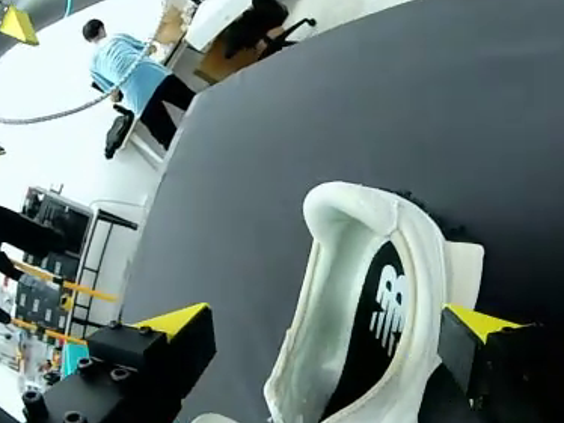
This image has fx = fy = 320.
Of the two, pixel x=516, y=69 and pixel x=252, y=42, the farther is pixel x=252, y=42.
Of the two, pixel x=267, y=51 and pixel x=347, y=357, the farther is pixel x=267, y=51.
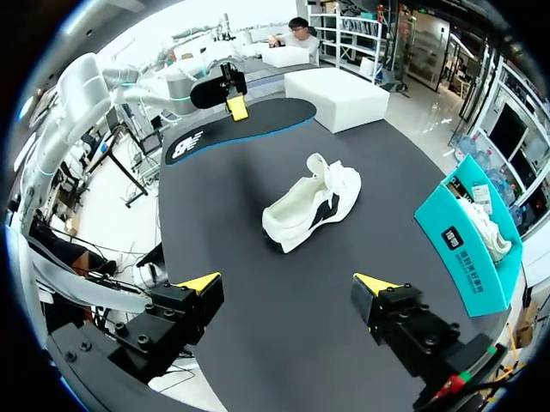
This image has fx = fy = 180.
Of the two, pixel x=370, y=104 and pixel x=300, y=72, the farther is pixel x=300, y=72.
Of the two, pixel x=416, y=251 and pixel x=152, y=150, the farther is pixel x=152, y=150.
